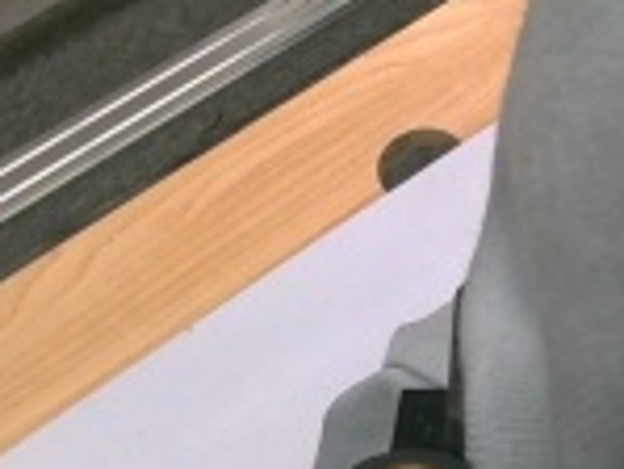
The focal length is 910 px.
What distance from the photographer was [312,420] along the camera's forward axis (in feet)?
1.325

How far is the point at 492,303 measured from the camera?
8.9cm

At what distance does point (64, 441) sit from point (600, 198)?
15.28 inches

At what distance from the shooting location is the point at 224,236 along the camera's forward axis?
48.6cm

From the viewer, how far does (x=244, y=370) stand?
1.389 ft

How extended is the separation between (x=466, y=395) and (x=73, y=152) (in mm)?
1252

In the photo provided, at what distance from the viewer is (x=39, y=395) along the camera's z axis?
45.9 centimetres

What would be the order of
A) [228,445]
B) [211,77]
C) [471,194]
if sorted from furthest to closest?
[211,77] > [471,194] > [228,445]

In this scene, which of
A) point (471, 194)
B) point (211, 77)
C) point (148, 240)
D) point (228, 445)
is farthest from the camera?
point (211, 77)

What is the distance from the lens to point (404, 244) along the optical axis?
0.440 meters

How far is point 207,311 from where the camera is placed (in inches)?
18.32

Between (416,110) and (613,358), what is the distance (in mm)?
443

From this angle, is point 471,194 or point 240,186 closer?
point 471,194

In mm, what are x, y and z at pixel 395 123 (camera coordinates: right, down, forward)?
(48, -60, 503)

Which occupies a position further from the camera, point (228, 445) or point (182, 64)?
point (182, 64)

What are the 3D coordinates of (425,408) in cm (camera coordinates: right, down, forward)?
(1.2, 1.9, 9.6)

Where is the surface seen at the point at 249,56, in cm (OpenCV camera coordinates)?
(-7.9, -24.5, 131.5)

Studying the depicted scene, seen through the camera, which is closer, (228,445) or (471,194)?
(228,445)

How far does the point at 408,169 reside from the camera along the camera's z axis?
1.593 feet

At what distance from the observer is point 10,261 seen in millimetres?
1229

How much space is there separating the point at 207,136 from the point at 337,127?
30.57 inches

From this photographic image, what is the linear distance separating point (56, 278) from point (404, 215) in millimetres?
182
